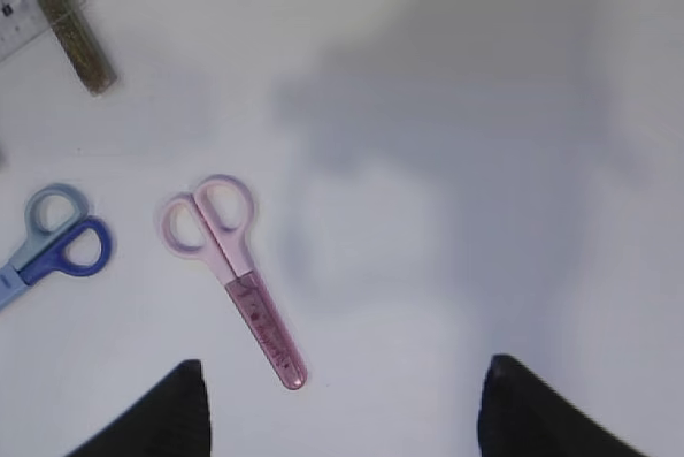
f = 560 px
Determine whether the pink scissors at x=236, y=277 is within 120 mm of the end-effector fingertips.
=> nope
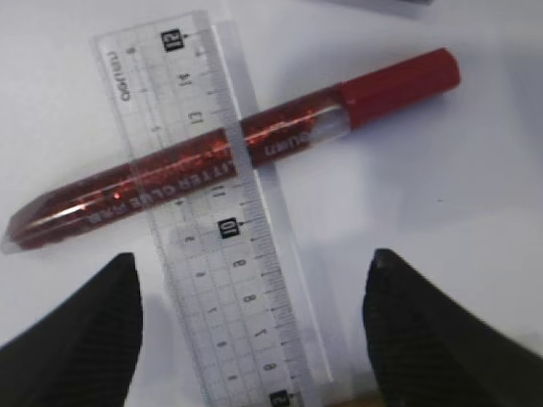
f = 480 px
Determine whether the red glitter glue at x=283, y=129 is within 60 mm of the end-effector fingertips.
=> yep
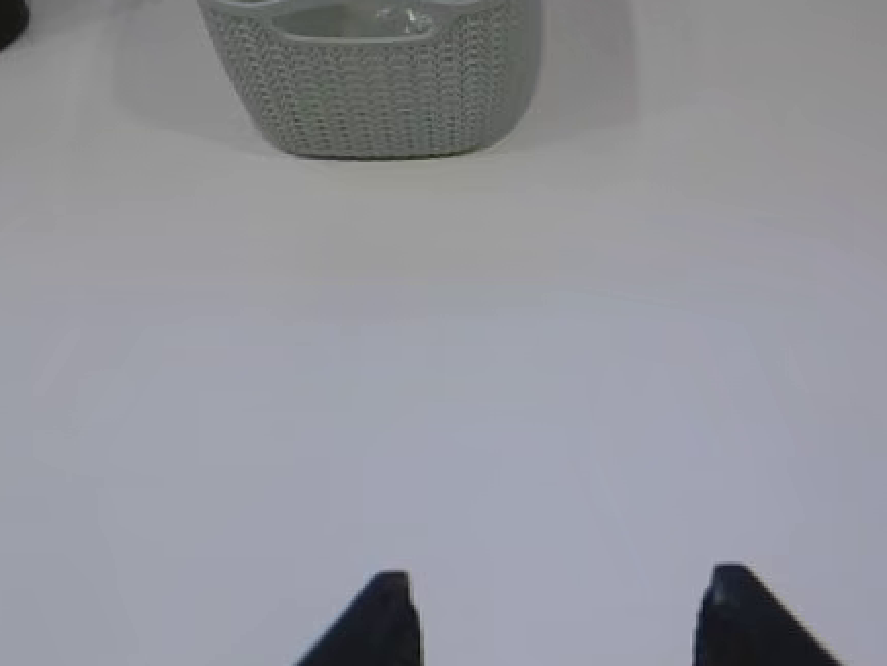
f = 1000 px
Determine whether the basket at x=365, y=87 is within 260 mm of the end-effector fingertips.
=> nope
